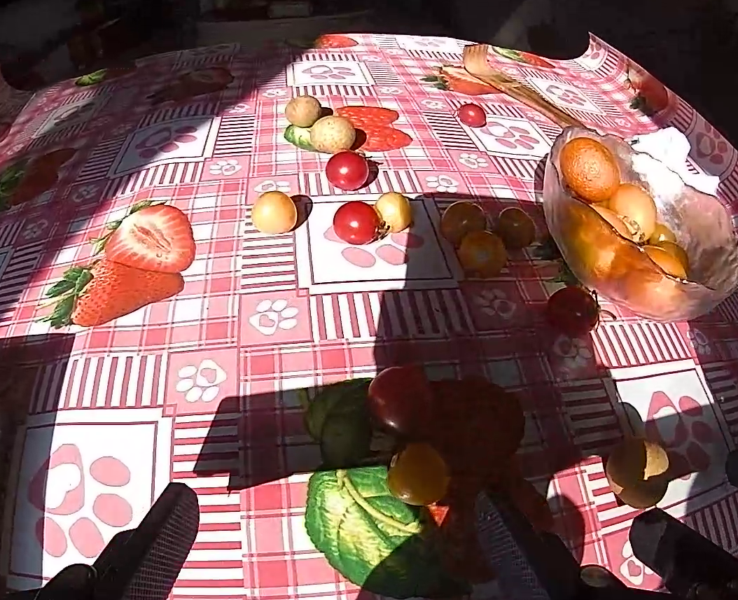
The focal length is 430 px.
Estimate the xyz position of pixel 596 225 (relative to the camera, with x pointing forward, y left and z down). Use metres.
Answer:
(0.168, -0.098, -0.035)

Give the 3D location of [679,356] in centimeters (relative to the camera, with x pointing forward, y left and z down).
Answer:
(18.6, -16.6, 2.1)

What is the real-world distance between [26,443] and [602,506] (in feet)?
0.756

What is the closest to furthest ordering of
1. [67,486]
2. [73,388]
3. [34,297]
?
[67,486] → [73,388] → [34,297]

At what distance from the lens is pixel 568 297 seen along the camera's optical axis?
0.177m

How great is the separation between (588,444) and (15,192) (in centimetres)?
39.7

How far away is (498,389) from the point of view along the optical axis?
0.536 feet

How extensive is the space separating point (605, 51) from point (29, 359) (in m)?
0.663

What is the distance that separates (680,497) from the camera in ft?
0.446

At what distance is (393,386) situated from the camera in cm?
14.0

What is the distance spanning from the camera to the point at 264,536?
120mm

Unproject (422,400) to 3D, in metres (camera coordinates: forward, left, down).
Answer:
(0.140, -0.018, 0.033)

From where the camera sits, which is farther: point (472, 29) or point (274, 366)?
point (472, 29)

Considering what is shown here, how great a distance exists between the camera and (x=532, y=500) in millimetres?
134

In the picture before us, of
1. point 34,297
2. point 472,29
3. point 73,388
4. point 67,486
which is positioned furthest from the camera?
point 472,29

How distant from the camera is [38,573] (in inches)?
3.76

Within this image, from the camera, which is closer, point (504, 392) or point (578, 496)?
point (578, 496)

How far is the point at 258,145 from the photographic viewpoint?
0.894 ft

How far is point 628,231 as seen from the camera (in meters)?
0.195

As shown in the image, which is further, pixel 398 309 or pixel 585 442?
pixel 398 309

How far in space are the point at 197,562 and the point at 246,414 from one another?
0.057 meters

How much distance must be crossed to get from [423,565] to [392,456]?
0.039 metres

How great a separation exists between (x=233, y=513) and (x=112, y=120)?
0.350 metres
